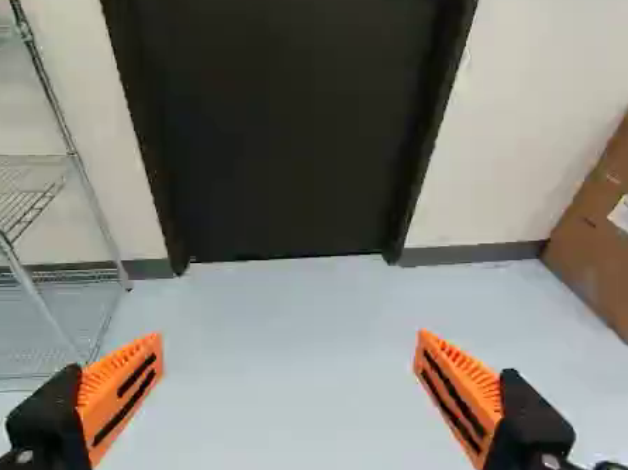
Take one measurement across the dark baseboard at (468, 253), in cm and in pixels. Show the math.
Physical size ≈ 64.1 cm
Endpoints: (400, 258), (542, 249)
Size in pixels = sqrt((542 - 400)^2 + (258 - 249)^2) = 142 px
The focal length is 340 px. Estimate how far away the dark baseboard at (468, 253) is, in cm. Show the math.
Distance from the camera = focal length * physical size / size in pixels = 340 * 64.1 / 142 = 153.5 cm
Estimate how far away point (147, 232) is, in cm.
129.9
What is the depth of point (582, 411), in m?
0.975
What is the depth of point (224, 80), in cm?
104.9
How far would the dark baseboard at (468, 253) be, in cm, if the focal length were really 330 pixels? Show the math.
Distance from the camera = focal length * physical size / size in pixels = 330 * 64.1 / 142 = 149.0 cm
